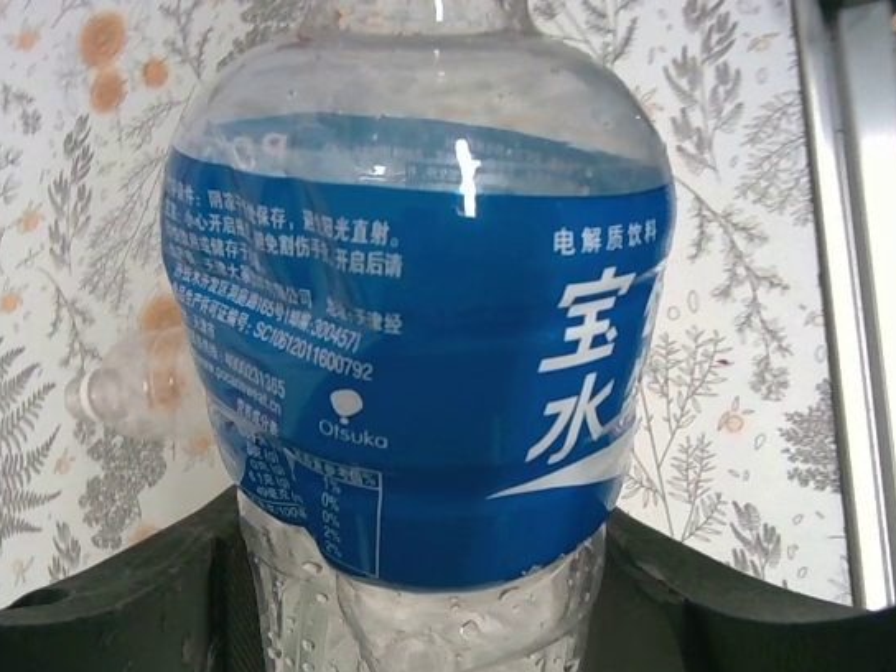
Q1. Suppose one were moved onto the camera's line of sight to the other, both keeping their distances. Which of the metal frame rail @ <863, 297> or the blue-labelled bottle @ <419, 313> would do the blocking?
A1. the blue-labelled bottle

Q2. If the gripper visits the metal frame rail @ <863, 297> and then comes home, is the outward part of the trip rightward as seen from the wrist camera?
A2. yes

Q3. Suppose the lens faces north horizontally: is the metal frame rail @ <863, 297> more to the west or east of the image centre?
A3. east

